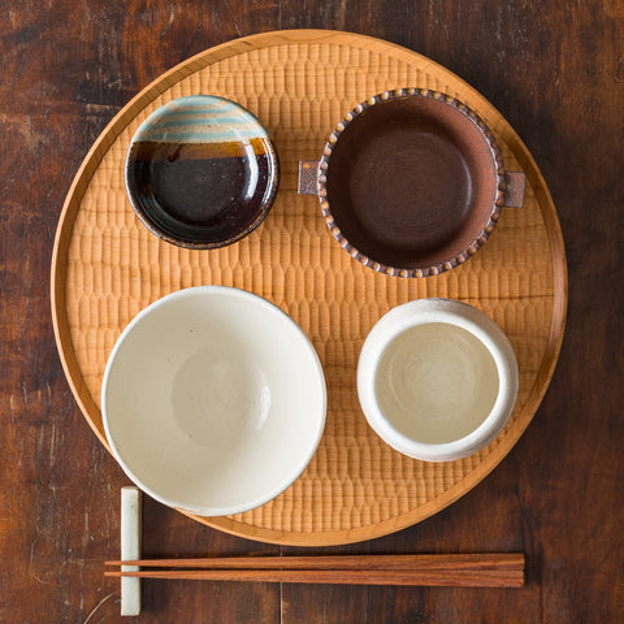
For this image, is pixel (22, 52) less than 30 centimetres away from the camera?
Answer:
No.
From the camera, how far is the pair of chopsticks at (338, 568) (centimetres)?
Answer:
Approximately 63.5 centimetres.
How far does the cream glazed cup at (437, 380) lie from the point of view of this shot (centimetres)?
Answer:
Approximately 60.9 centimetres.
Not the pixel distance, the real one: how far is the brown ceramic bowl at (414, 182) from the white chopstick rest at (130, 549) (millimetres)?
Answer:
Approximately 260 millimetres.
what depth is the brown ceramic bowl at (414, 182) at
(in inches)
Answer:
Approximately 24.0 inches.
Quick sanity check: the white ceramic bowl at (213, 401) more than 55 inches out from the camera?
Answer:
No.
